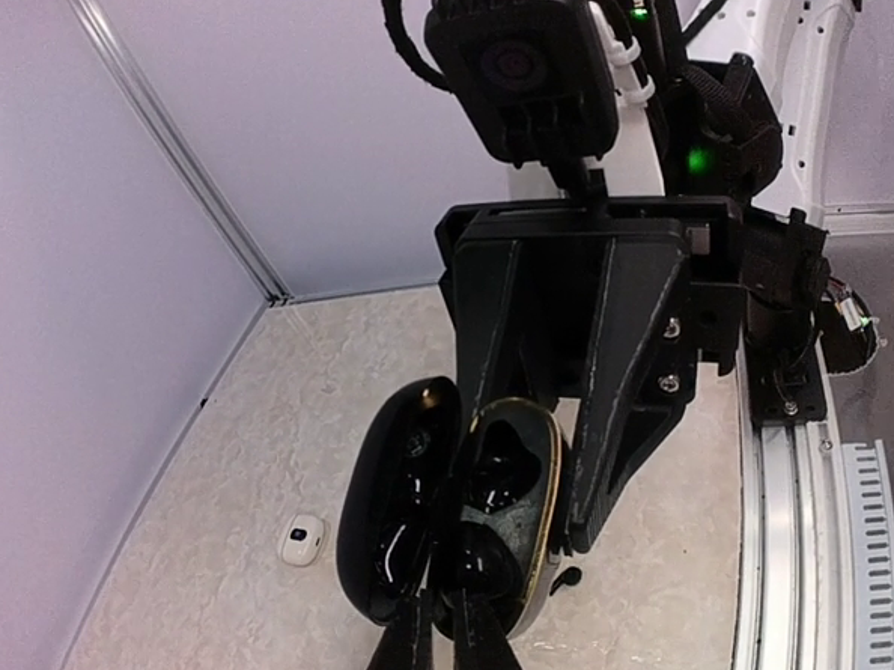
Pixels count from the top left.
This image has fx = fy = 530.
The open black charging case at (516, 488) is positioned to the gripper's right.
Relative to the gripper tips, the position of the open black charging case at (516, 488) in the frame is higher.
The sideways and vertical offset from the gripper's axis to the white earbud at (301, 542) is 13cm to the left and 29cm down.
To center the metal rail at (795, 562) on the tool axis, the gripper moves 26cm to the right and 18cm down.
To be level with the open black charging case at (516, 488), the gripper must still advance 2cm.
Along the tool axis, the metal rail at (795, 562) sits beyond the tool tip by 14cm.
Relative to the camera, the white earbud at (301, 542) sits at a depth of 48cm.
